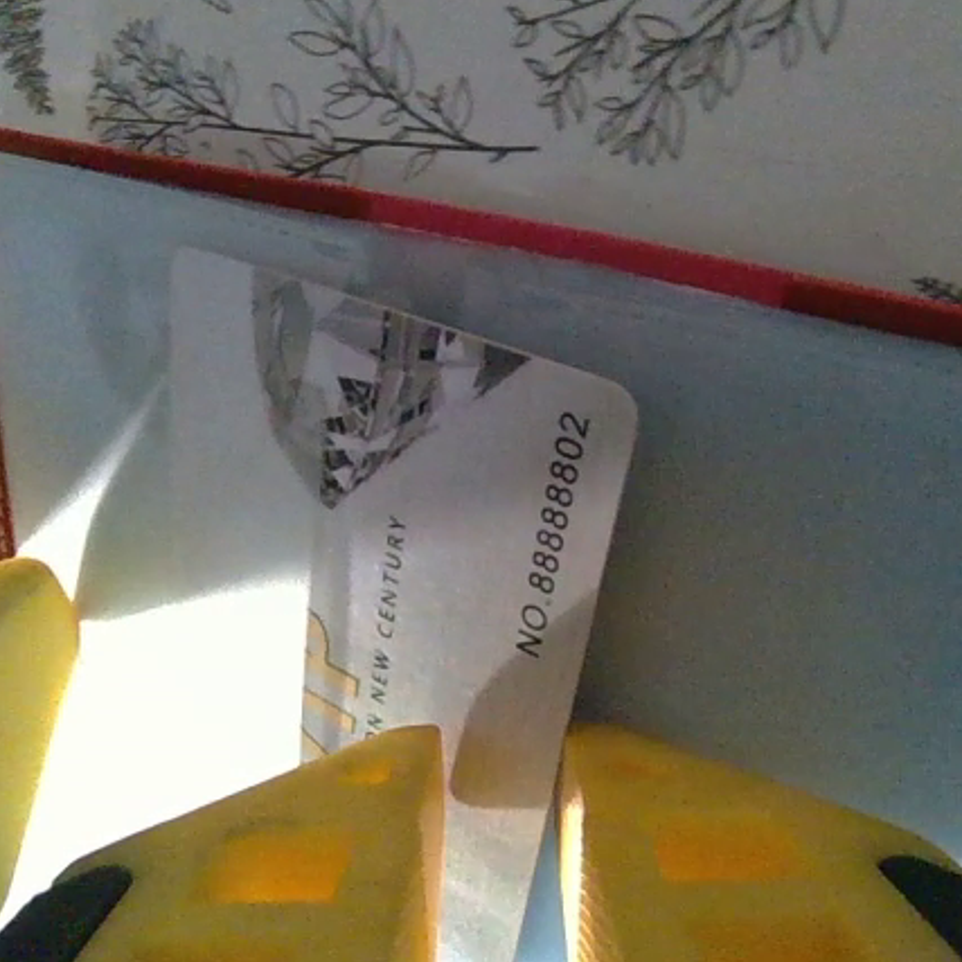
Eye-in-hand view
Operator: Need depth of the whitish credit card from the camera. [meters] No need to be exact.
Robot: Approx. 0.09 metres
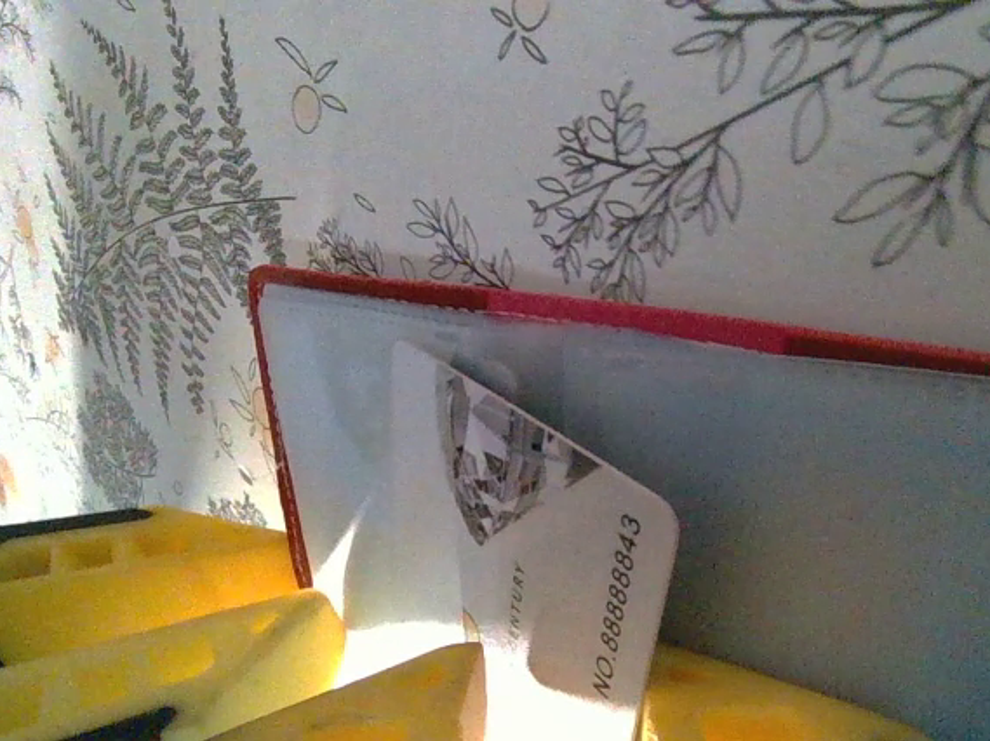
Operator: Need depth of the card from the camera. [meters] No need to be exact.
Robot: Approx. 0.09 metres
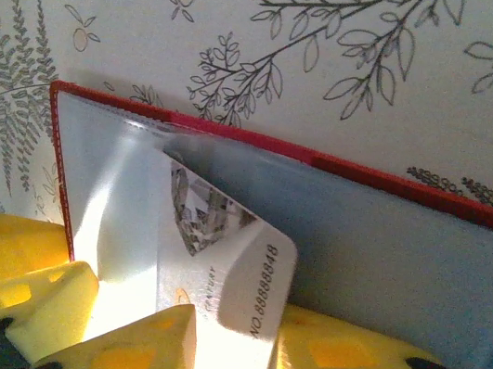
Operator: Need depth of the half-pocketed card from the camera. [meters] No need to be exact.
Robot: Approx. 0.09 metres
